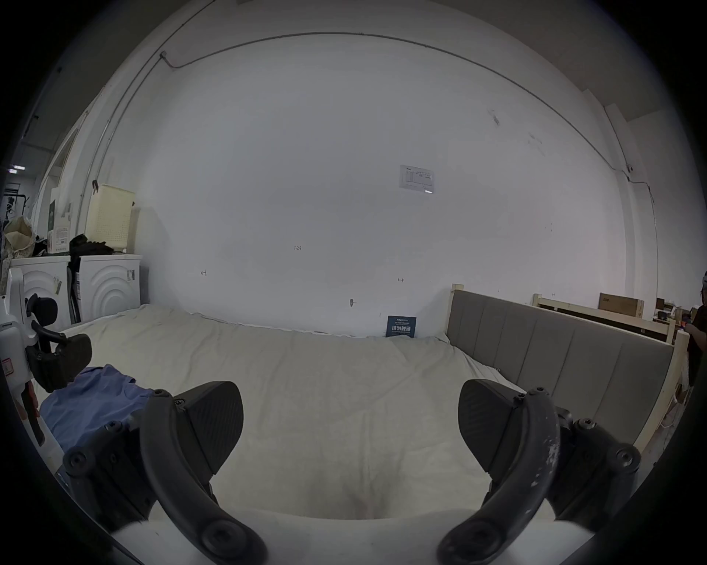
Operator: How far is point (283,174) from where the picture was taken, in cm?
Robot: 112.5
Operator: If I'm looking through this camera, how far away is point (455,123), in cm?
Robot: 113.8
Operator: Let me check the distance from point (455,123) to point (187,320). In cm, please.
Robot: 219.7
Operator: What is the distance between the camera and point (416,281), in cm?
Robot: 121.3
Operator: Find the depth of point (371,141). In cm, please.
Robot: 113.1
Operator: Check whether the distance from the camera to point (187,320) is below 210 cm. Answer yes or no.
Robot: yes
